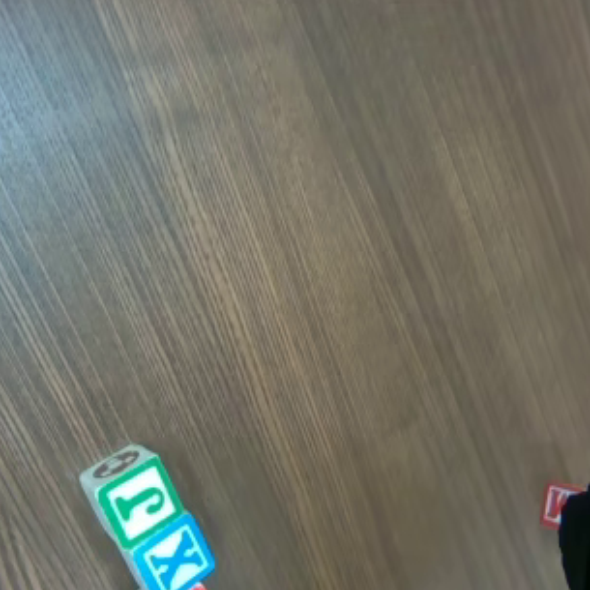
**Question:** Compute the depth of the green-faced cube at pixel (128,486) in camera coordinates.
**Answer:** 25.8 centimetres from the camera.

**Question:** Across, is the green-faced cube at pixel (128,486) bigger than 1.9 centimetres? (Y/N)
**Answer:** Y.

